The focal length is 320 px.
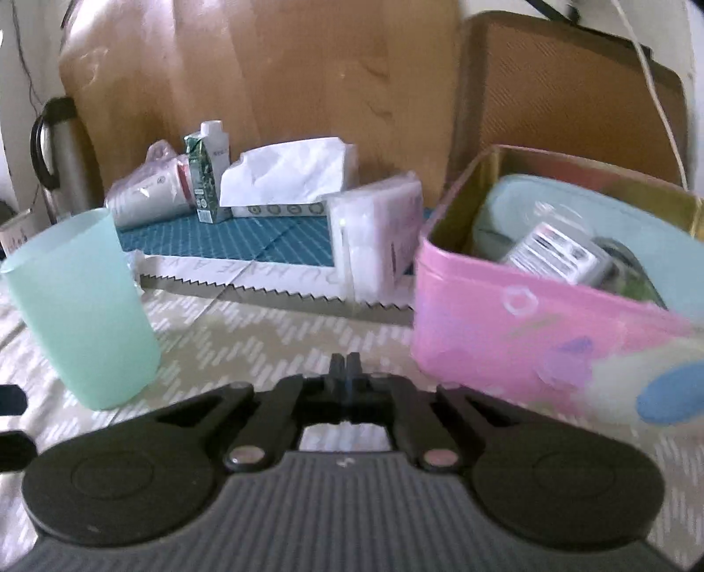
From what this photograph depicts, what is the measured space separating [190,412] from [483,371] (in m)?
0.131

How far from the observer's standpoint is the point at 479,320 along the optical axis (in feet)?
0.444

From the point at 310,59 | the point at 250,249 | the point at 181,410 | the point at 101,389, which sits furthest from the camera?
the point at 310,59

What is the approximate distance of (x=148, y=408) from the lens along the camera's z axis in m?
0.145

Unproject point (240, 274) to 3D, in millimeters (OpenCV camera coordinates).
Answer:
(-81, -6, 254)

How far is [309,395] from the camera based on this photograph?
88 mm

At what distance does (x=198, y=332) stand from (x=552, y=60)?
46.4 centimetres

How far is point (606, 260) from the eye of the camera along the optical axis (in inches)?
5.55

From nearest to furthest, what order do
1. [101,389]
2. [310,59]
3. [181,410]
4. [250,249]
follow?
[181,410]
[101,389]
[250,249]
[310,59]

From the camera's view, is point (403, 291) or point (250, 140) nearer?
point (403, 291)

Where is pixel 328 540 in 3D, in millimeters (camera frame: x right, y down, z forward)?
(-2, 39, 38)

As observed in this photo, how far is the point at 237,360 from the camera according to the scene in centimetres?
17.4

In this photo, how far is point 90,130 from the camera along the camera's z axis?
1.553 ft

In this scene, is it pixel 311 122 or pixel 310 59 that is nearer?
pixel 310 59

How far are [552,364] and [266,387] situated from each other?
138mm

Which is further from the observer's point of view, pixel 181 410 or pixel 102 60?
pixel 102 60

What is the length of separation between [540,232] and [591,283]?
0.142ft

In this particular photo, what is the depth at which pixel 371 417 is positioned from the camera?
3.46 inches

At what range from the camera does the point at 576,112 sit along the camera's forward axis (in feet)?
0.938

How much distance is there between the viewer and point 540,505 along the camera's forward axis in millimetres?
38

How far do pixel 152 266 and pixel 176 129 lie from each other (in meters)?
0.328

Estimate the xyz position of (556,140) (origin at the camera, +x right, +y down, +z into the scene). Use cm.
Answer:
(26.7, -17.7, 31.5)

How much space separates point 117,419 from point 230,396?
0.121 metres
